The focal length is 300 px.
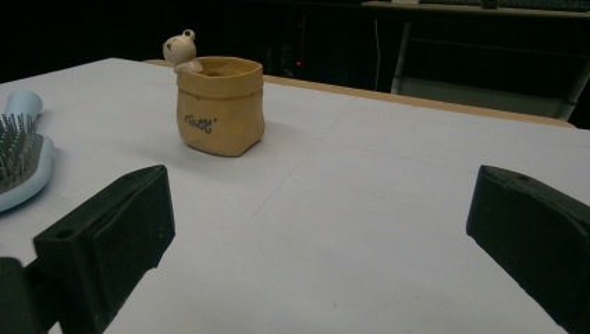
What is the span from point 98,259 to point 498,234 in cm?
9.3

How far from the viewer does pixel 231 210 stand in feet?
0.72

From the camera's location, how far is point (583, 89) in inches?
49.36

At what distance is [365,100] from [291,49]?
169.3cm

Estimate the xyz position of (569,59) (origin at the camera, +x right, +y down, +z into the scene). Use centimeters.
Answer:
(116.4, -45.5, 127.2)

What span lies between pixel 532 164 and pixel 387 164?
134 millimetres

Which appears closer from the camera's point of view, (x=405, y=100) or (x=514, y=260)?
(x=514, y=260)

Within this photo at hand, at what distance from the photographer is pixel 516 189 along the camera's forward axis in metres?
0.07

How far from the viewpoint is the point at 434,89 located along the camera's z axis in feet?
5.13

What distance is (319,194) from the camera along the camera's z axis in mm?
238

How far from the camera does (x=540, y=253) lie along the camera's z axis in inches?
2.62

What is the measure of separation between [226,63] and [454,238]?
24.9cm

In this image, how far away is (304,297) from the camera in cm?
16.1

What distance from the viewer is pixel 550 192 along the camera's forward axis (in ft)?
0.23

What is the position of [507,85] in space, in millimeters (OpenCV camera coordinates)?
(1004, -383, 1416)

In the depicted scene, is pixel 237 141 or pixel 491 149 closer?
pixel 237 141

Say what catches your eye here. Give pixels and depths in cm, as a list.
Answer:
- brush (21, 160): 23.9 cm
- pot (219, 105): 25.7 cm
- bear (180, 48): 25.1 cm

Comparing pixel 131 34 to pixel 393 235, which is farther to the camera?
pixel 131 34
